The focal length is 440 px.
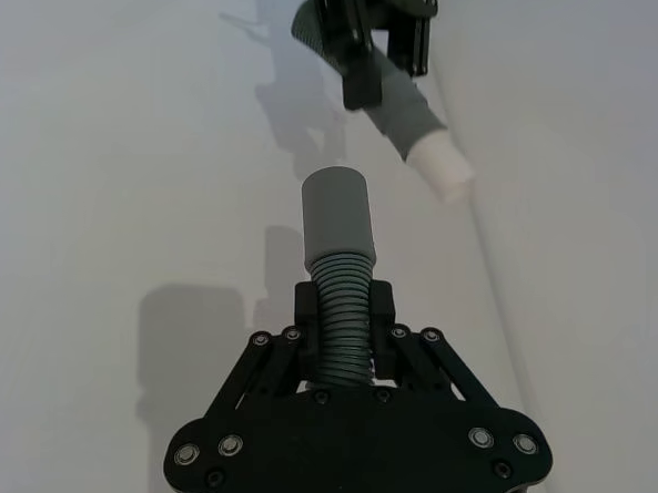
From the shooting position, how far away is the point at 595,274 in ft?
1.499

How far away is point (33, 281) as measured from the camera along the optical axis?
0.165 meters

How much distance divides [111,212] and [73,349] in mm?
69

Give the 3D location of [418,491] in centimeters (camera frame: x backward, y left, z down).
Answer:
(-9.7, -2.0, 5.4)

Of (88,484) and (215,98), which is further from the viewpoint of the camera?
(215,98)

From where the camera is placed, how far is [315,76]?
393 millimetres

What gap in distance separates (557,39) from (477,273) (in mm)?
331

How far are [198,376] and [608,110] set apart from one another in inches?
20.15

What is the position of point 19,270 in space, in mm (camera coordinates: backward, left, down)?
(-164, 118, 9)

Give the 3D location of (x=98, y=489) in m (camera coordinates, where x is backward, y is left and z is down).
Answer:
(-0.149, 0.079, 0.084)

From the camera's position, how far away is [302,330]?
0.151 meters

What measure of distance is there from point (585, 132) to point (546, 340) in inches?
9.57

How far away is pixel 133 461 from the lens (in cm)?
16.0

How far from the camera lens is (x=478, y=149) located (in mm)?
625

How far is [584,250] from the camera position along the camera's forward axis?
0.476 meters

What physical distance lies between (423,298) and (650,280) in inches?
8.65

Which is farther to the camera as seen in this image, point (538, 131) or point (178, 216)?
point (538, 131)

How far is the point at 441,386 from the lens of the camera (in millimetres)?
134

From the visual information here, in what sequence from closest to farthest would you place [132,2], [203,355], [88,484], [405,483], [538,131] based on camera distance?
[405,483]
[88,484]
[203,355]
[132,2]
[538,131]

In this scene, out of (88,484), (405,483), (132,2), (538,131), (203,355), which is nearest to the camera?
(405,483)

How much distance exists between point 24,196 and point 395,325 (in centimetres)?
16.0

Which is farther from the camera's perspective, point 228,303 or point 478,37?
point 478,37

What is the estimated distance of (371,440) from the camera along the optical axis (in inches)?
4.21
